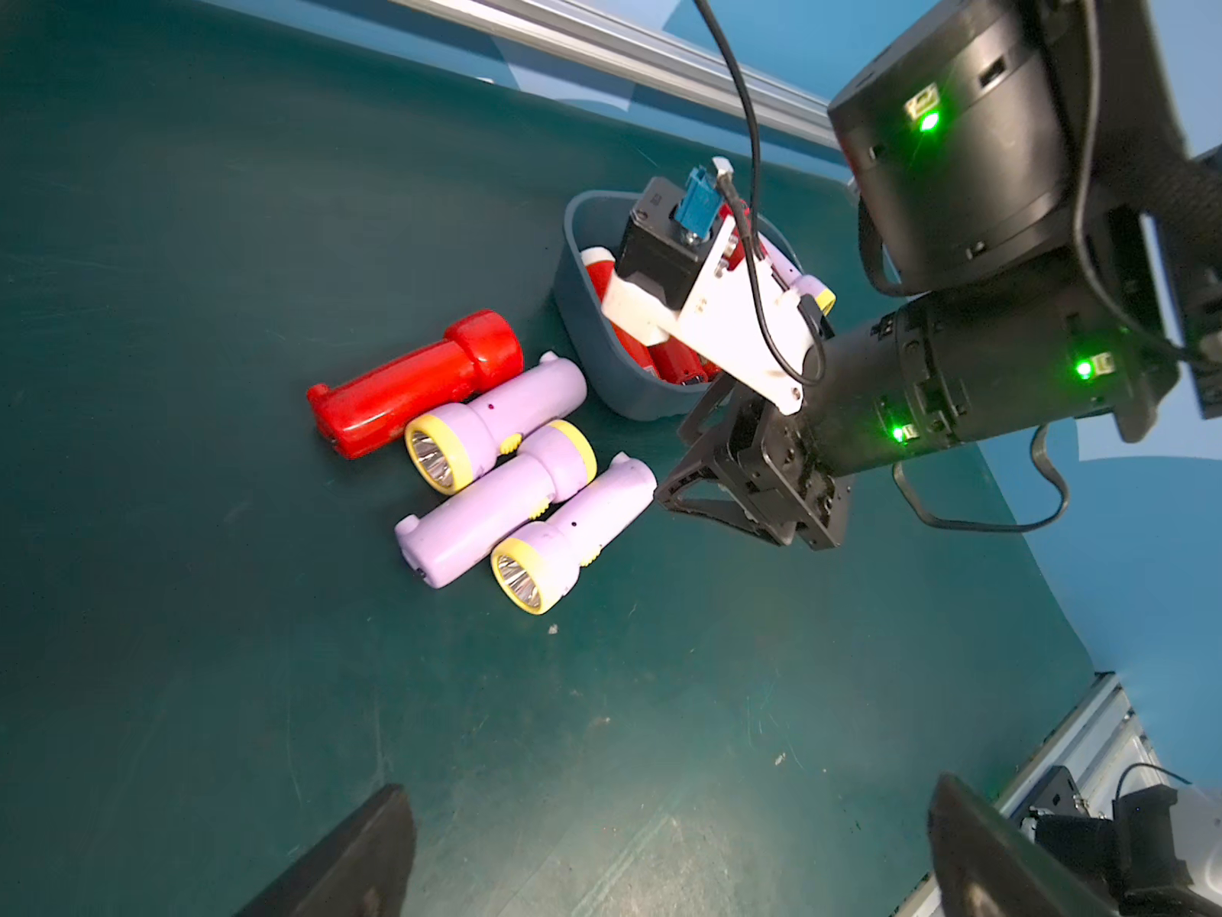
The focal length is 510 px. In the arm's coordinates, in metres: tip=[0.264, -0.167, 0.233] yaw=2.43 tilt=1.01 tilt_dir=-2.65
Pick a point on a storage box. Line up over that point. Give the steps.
Storage box: at (610, 373)
Spot straight below the gripper: (463, 754)
Offset right in the image ≈ 0.057 m
Offset up in the image ≈ 0.229 m
Image right, in the arm's axes = (cos(yaw), sin(yaw)) = (cos(2.43), sin(2.43)) = (-0.757, 0.653)
Image up, in the arm's axes = (-sin(yaw), cos(yaw)) = (-0.653, -0.757)
Move = offset right × image right + offset up × image up = 0.057 × (-0.757, 0.653) + 0.229 × (-0.653, -0.757) = (-0.193, -0.136) m
New position = tip + move = (0.264, -0.167) + (-0.193, -0.136) = (0.071, -0.303) m
Distance to move = √((-0.193)² + (-0.136)²) = 0.236 m
Lined up already (within 0.02 m)? 0.236 ≥ 0.02, so no
